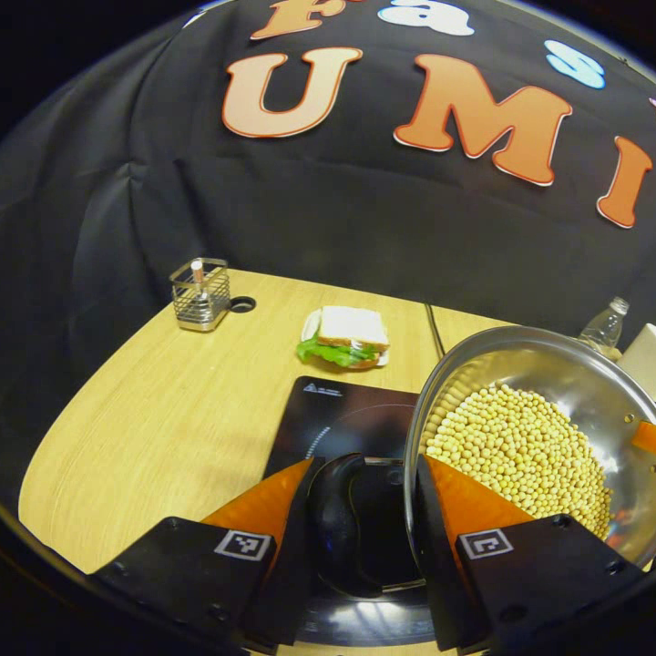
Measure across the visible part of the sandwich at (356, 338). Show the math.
Real span ≈ 14.3 cm
Endpoints: (303, 330), (388, 343)
Apparent span = √((388 − 303)² + (343 − 330)²) = 86 px
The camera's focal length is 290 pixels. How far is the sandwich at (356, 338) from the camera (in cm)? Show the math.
Distance from the camera = focal length × real span ÷ apparent span = 290 × 14.3 ÷ 86 = 48.2 cm
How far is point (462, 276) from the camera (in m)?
0.650
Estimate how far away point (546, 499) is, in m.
0.145
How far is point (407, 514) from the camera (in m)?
0.092
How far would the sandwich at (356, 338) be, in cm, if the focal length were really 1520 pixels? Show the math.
Distance from the camera = focal length × real span ÷ apparent span = 1520 × 14.3 ÷ 86 = 252.7 cm
